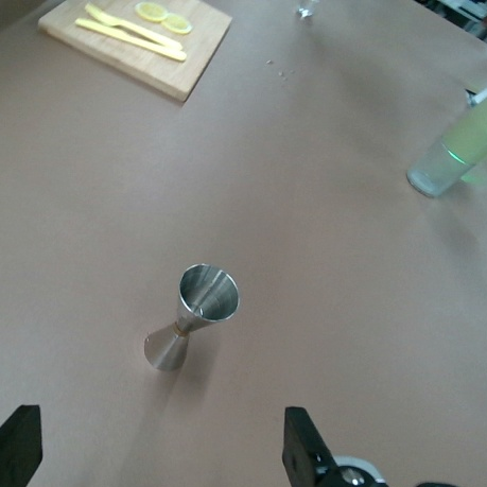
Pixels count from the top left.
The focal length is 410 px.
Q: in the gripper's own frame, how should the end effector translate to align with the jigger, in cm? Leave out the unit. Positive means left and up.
-2.5, 2.2

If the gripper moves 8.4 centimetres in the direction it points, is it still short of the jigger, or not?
yes

